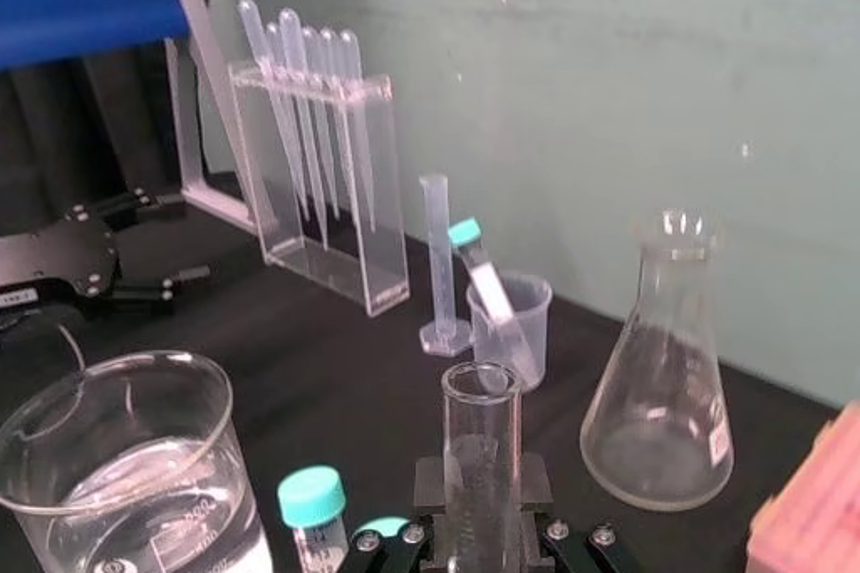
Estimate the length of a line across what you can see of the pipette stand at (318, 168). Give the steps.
Actual size ≈ 19.1 cm
Edges: (310, 74), (329, 288)
Size in pixels = sqrt((329 - 310)^2 + (288 - 74)^2) = 215 px
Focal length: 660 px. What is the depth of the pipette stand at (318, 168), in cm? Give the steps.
Distance = focal length * actual size / size in pixels = 660 * 19.1 / 215 = 58.6 cm
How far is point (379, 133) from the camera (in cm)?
50.4
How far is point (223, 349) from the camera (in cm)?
52.1
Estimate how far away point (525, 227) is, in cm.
93.0
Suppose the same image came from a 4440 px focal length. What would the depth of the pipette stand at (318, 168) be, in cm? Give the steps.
Distance = focal length * actual size / size in pixels = 4440 * 19.1 / 215 = 394.4 cm
